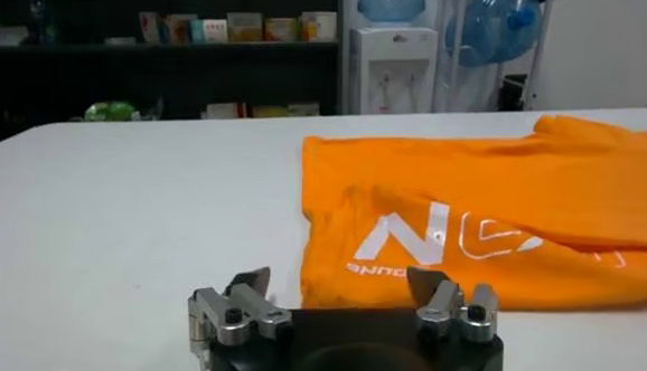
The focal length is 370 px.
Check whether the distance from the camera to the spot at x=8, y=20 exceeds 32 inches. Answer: Yes.
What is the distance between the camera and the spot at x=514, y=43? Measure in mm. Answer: Approx. 1347 millimeters.
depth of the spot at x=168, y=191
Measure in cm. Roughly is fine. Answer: Approx. 38 centimeters.
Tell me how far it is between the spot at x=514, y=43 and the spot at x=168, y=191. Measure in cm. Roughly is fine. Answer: Approx. 140 centimeters.
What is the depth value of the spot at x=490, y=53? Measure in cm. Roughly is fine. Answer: Approx. 141 centimeters.
